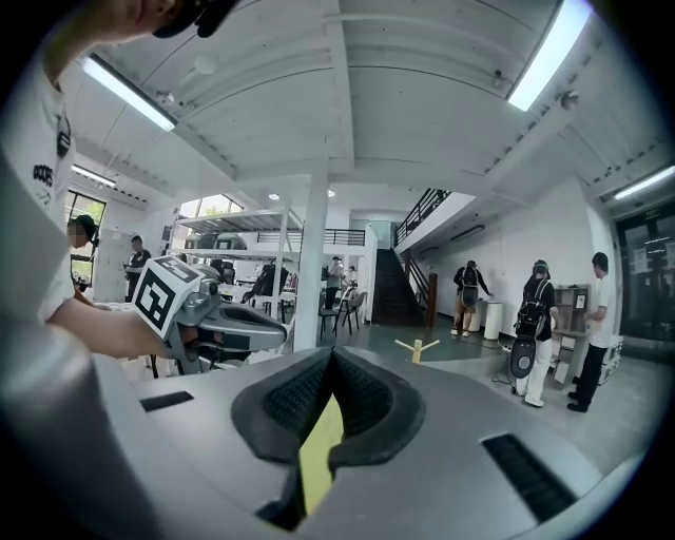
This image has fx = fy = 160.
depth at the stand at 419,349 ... 43.8 cm
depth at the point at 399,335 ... 282.0 cm
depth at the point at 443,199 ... 324.1 cm
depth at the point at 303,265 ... 190.0 cm
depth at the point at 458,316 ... 301.9 cm
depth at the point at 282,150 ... 184.3 cm
